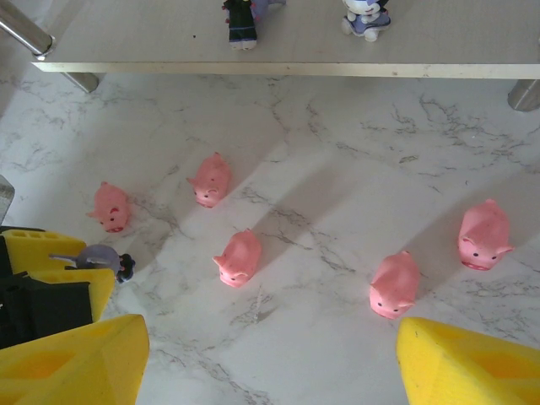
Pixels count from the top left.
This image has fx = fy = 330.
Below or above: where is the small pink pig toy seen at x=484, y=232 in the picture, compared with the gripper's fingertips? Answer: above
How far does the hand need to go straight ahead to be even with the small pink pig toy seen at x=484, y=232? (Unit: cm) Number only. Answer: 13.1
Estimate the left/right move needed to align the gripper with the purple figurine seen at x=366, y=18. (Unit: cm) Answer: 6.6 right
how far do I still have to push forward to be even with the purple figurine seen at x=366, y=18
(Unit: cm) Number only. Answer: 20.0
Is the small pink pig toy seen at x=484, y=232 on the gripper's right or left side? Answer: right
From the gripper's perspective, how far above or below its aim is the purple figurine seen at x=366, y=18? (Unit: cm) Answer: 9.5 up
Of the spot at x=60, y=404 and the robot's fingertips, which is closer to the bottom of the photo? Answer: the spot at x=60, y=404
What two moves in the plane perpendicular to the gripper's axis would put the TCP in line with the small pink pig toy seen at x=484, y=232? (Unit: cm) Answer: 14.7 right / 4.1 down
